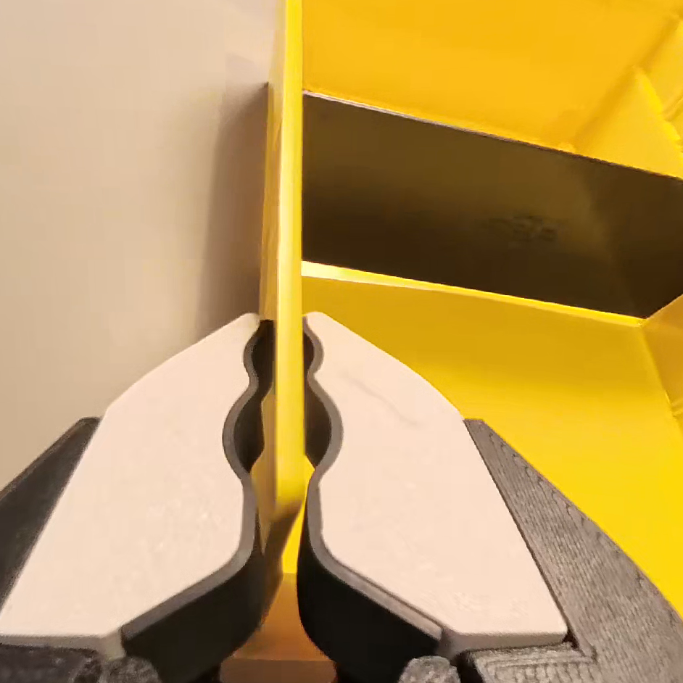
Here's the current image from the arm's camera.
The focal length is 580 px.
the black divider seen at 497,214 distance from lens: 229 mm
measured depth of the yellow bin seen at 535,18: 302 mm
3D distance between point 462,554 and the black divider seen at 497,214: 178 mm
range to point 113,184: 244 mm
